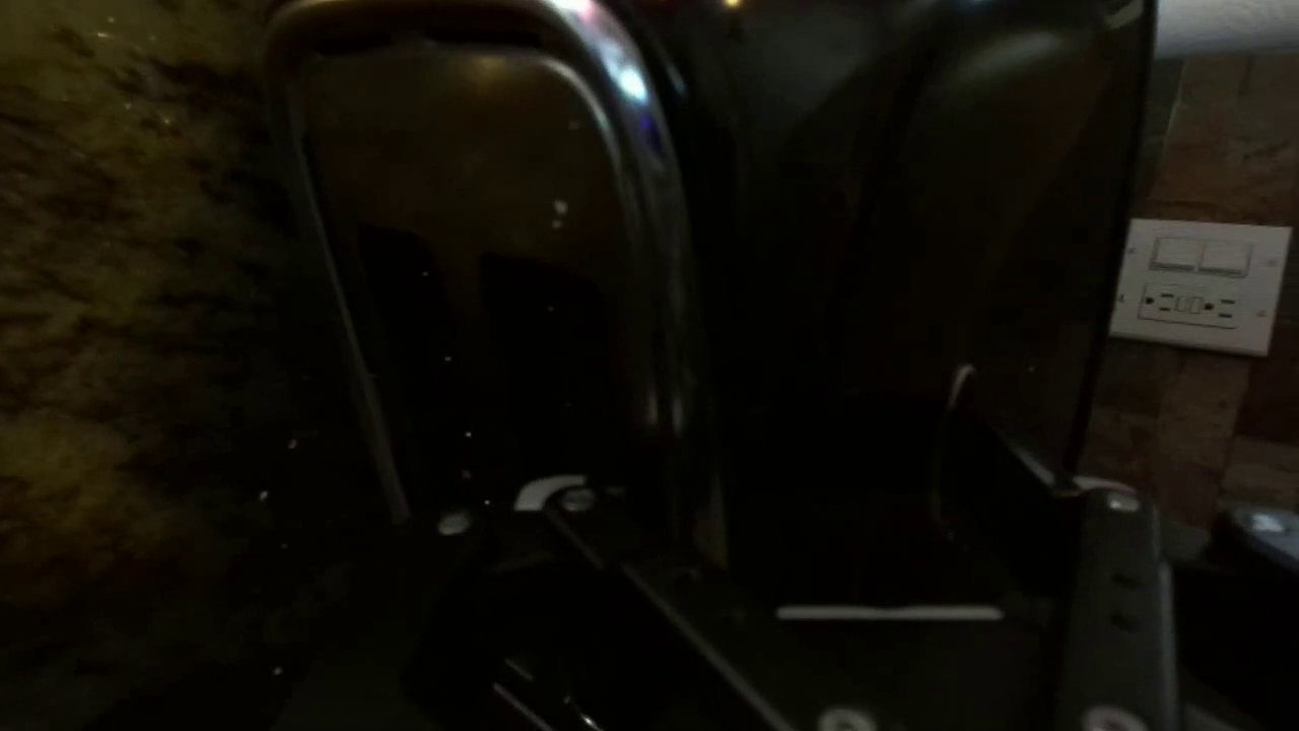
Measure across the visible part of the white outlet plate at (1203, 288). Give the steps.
Real size ≈ 10.9 cm
Edges: (1190, 347), (1209, 223)
Apparent size = √((1209 - 1190)² + (347 - 223)²) = 125 px
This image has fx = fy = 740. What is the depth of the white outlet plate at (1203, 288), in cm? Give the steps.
Distance = focal length × real size / apparent size = 740 × 10.9 / 125 = 64.5 cm
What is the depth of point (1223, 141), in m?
0.636
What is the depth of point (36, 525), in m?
0.175
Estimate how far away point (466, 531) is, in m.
0.108
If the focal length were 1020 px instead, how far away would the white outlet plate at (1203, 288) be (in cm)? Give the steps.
Distance = focal length × real size / apparent size = 1020 × 10.9 / 125 = 88.9 cm
